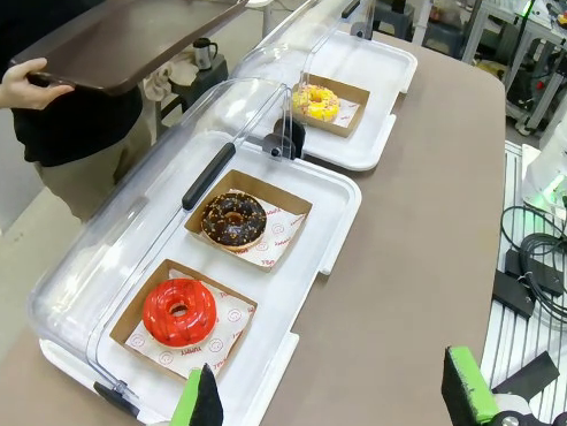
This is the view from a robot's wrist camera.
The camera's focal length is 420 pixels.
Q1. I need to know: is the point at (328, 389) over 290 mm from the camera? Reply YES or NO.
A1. YES

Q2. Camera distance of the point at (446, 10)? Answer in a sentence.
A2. From the lens, the point at (446, 10) is about 2359 mm away.

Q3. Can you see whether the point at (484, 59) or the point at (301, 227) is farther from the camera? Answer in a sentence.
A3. Between the point at (484, 59) and the point at (301, 227), the object deeper in the scene is the point at (484, 59).

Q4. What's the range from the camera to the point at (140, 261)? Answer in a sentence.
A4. The range from the camera to the point at (140, 261) is 381 mm.

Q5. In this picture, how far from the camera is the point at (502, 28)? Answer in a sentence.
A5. The camera is separated from the point at (502, 28) by 2613 mm.

